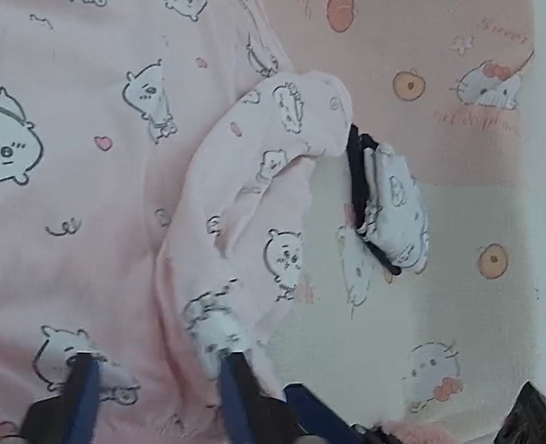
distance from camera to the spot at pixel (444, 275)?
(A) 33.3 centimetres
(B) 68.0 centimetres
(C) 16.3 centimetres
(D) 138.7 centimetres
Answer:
B
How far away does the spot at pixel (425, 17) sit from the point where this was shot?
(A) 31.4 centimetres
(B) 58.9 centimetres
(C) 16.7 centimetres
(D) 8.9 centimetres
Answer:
B
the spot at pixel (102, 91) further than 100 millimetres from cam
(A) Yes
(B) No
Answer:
A
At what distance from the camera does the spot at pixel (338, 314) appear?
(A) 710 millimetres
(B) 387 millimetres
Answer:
B
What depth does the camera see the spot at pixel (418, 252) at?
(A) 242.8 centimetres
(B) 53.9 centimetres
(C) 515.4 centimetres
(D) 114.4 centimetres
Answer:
B
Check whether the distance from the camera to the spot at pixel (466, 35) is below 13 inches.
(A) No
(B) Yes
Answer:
A
